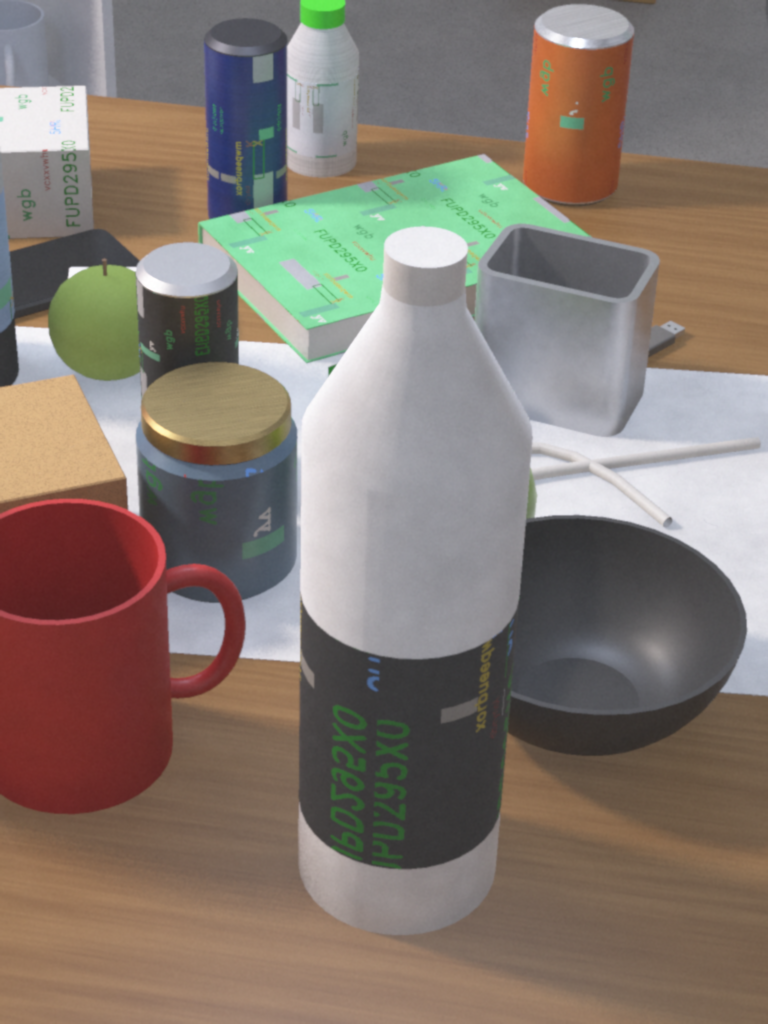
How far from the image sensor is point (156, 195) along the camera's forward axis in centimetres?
143.6

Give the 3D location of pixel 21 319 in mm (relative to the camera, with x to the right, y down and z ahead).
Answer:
(-224, -119, 1300)

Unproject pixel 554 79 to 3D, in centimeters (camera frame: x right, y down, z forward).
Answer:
(11.3, -28.6, 138.8)

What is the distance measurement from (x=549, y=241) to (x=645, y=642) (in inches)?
11.41

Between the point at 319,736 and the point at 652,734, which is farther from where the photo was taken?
the point at 652,734

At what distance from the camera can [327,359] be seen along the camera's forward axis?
1272mm

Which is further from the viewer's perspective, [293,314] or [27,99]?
[27,99]

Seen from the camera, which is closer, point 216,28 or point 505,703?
point 505,703

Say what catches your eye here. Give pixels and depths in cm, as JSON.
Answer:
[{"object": "bowl", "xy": [617, 635], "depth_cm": 105.1}, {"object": "mug", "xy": [97, 667], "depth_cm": 90.8}]

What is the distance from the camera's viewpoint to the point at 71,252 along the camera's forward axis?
135.2 centimetres

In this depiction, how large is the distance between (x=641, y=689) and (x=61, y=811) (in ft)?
0.941

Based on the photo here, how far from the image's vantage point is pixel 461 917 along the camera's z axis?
0.909m

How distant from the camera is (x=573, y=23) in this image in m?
1.390

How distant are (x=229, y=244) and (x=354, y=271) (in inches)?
3.36

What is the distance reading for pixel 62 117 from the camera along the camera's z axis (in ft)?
4.545

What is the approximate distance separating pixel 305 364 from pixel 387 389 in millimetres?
510

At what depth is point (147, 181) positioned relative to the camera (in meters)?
1.453

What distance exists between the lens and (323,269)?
1.311 metres
